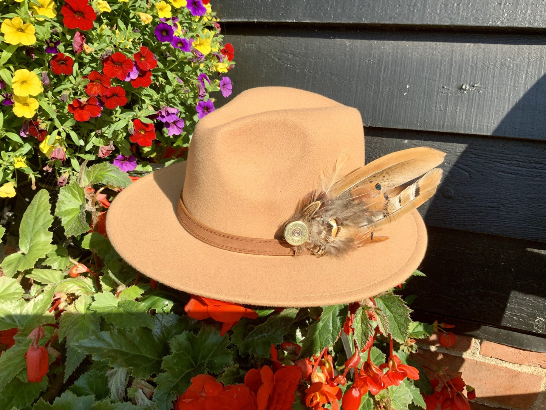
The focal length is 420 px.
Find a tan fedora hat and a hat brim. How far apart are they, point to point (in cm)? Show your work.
Tan fedora hat: pixel (256, 207), depth ≈ 43.7 cm
Hat brim: pixel (250, 273), depth ≈ 44.0 cm
Gap in the image plane ≈ 7.0 cm
Depth gap = 44.0 − 43.7 = 0.3 cm
Straight-line distance = √(gap in the image plane² + depth gap²) = √(7.0² + 0.3²) = 7.0 cm
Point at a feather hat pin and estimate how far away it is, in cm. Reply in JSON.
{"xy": [362, 202], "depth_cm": 45.9}
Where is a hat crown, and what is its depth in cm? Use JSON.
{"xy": [266, 157], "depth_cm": 44.3}
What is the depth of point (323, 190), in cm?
44.1
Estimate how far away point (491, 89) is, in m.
0.619
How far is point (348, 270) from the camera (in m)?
0.449
